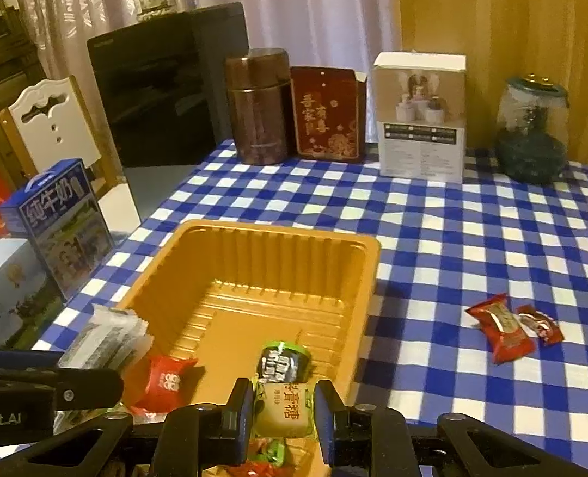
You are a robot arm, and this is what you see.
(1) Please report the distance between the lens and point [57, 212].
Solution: approximately 0.844 meters
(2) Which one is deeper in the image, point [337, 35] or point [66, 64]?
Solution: point [66, 64]
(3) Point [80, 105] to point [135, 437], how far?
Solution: approximately 1.619 meters
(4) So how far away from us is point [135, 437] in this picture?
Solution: approximately 0.078 meters
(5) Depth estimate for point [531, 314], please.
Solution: approximately 0.351 meters
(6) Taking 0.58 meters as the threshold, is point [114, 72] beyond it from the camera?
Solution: yes
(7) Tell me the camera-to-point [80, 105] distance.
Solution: approximately 1.372 meters
